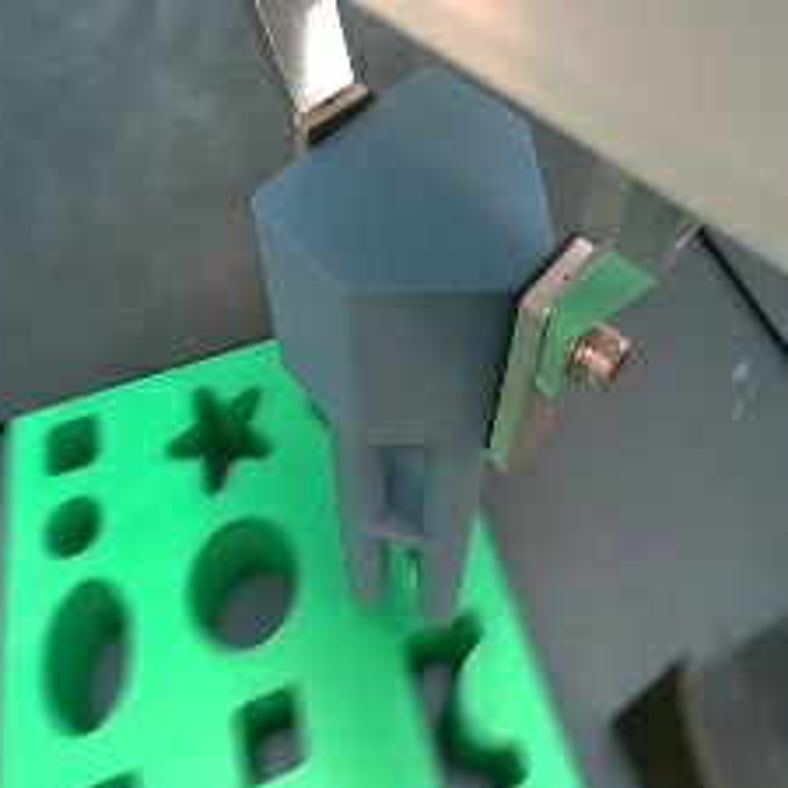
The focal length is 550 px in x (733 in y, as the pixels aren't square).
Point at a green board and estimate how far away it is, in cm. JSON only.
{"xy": [134, 516], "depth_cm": 28.1}
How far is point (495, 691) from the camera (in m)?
0.25
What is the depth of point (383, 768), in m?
0.23
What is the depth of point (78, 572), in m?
0.27
